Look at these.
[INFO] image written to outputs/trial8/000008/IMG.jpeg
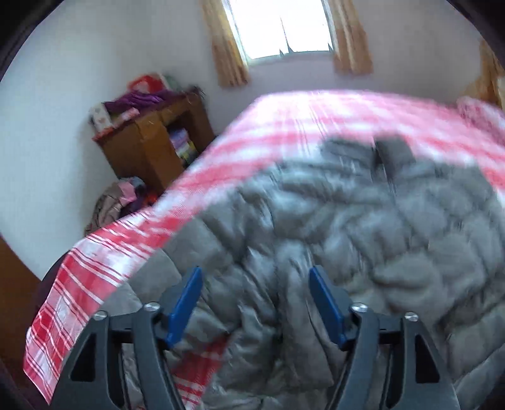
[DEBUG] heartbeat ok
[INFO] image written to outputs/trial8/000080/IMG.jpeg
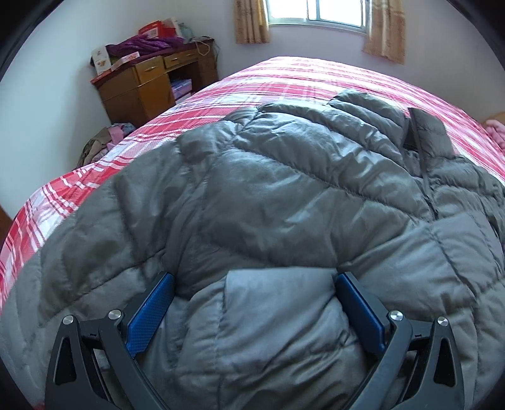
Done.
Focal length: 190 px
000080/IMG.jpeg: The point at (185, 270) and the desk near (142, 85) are 147.5 centimeters apart.
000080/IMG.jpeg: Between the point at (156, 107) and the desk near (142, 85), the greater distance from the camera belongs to the point at (156, 107).
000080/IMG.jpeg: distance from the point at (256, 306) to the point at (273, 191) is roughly 6.5 centimeters
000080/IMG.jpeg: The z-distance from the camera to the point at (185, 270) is 10.4 centimeters.
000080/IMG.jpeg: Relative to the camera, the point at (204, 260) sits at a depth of 10.4 centimeters.
